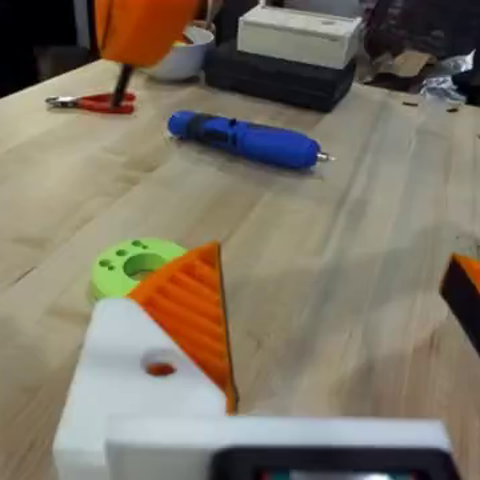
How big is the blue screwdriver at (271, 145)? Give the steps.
True size: about 22.5 cm
Edges: (168, 125), (332, 158)
Size in pixels = sqrt((332 - 168)^2 + (158 - 125)^2) = 167 px
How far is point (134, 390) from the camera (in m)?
0.122
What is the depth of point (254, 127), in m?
0.616
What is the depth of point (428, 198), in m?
0.588
